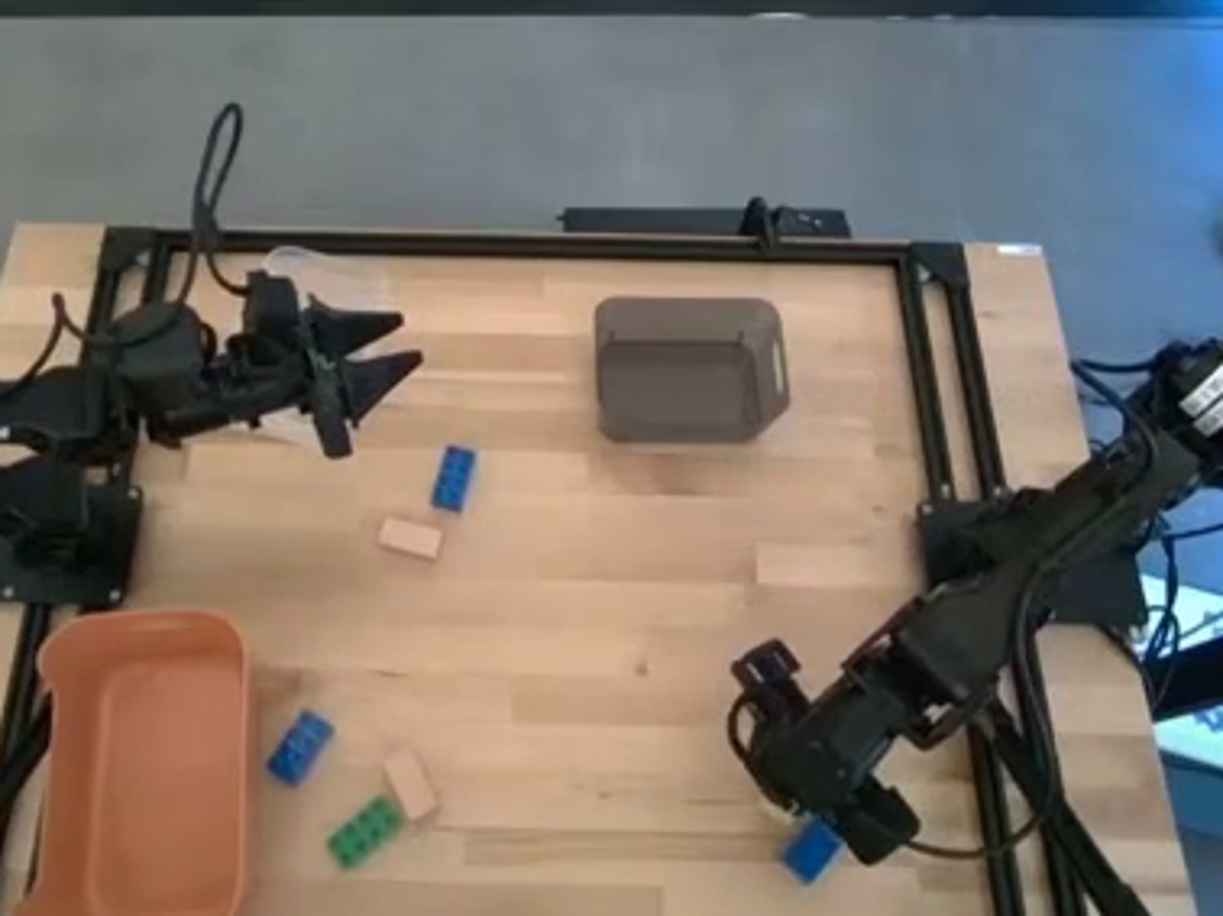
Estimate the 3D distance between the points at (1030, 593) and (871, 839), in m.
0.242
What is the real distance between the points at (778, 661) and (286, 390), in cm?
46.3
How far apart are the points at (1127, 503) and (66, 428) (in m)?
0.733
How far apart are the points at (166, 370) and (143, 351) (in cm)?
2.3
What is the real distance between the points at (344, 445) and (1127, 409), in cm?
55.3
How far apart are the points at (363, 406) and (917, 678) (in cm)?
45.2
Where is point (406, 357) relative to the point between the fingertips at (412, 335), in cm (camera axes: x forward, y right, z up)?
-3.2, -0.2, -2.0
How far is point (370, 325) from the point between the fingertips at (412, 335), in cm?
4.1
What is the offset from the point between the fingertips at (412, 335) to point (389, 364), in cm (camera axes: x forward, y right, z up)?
-3.8, -1.4, -2.6
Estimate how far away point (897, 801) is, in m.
0.811
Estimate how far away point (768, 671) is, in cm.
85.7
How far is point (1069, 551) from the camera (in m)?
0.673
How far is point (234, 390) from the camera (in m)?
0.793
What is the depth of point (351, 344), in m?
0.873
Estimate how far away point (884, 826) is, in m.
0.794
